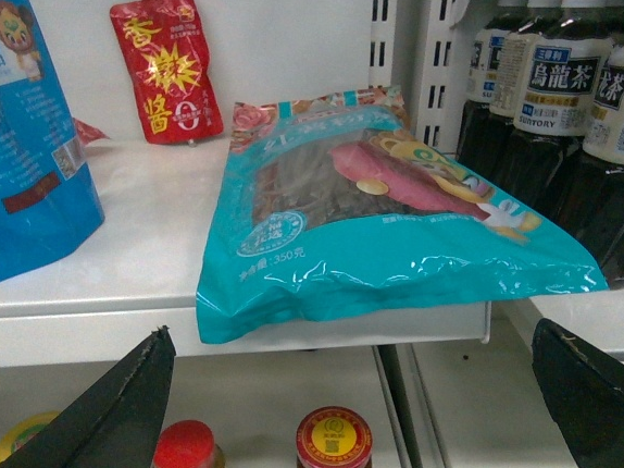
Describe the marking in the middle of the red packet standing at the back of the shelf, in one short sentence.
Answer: It has a yellow starburst with a red Chinese character on it.
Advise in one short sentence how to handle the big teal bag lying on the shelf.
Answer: Grip it gently by a sealed edge so the soft packaging doesn't tear or crush what's inside.
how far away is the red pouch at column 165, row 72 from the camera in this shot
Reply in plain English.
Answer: The range from the camera to the red pouch at column 165, row 72 is 485 mm.
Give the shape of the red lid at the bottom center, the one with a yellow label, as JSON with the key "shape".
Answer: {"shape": "round"}
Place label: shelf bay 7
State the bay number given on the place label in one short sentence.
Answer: The place label gives bay 7.
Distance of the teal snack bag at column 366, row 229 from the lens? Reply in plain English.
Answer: Relative to the camera, the teal snack bag at column 366, row 229 sits at a depth of 233 mm.
